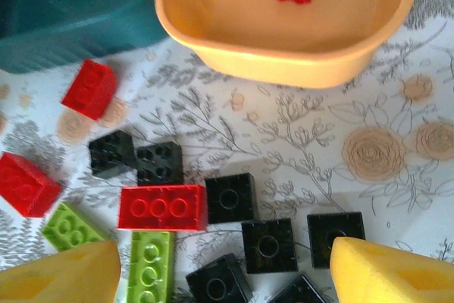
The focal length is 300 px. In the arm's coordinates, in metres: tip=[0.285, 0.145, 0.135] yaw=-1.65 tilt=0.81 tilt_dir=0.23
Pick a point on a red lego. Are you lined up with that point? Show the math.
Red lego: at (163, 207)
Going straight down, the gripper lands at: (272, 246)
Gap right in the image ≈ -0.077 m
Gap up in the image ≈ 0.028 m
Image right, in the arm's axes = (cos(yaw), sin(yaw)) = (cos(-1.65), sin(-1.65)) = (-0.079, -0.997)
Image up, in the arm's axes = (-sin(yaw), cos(yaw)) = (0.997, -0.079)
Move = gap right * image right + gap up * image up = -0.077 * (-0.079, -0.997) + 0.028 * (0.997, -0.079) = (0.034, 0.075) m
Goal = tip + move = (0.285, 0.145) + (0.034, 0.075) = (0.319, 0.220) m
Length of the move = sqrt(0.034^2 + 0.075^2) = 0.082 m
Lined up (within 0.02 m)? 0.082 >= 0.02, so no
